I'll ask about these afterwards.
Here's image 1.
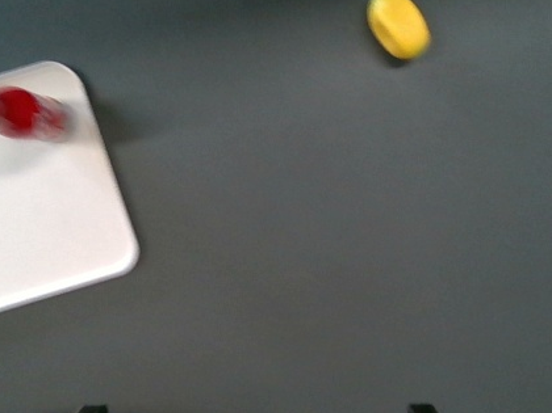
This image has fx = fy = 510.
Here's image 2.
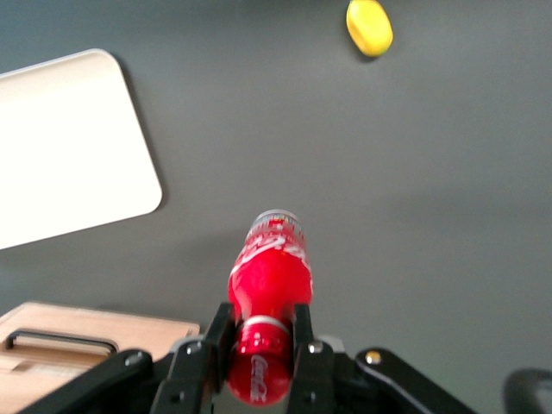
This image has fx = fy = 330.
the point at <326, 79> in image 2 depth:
521 millimetres
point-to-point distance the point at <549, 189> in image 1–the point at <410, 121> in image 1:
212 millimetres
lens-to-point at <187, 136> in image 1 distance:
632 millimetres
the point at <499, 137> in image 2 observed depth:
544 millimetres
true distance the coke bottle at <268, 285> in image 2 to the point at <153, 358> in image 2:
458 millimetres
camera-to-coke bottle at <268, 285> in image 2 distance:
157 millimetres
